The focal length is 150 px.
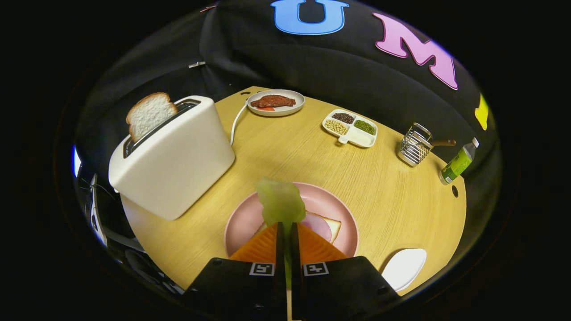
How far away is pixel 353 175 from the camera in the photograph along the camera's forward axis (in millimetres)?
296

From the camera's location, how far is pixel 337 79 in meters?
0.451

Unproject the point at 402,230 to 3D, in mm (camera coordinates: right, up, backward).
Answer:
(230, -150, -202)

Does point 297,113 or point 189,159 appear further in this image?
point 297,113

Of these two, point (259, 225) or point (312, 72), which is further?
point (312, 72)

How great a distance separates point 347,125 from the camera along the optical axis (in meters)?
0.393

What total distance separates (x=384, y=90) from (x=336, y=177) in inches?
17.17

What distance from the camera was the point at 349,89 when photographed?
18.21 inches

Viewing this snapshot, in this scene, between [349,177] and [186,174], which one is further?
[349,177]

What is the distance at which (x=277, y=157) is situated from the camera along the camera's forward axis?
1.066ft

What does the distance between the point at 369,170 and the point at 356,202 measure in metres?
0.103

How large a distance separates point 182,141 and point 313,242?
0.206 metres

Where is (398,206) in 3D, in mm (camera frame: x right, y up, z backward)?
(235, -99, -242)

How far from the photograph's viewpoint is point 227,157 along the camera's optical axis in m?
0.268

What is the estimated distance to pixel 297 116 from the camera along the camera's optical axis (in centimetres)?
44.2

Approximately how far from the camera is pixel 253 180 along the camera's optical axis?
28.3 centimetres

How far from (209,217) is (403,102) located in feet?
2.294

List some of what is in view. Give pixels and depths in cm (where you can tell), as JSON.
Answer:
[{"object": "green bottle", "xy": [458, 163]}, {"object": "pink plate", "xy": [241, 218], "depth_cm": 21.0}, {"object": "white toaster", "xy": [173, 161], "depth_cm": 15.8}, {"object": "pale green leaf", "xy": [280, 201]}, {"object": "wire holder", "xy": [415, 145]}, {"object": "round wooden table", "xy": [392, 209], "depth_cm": 23.7}]
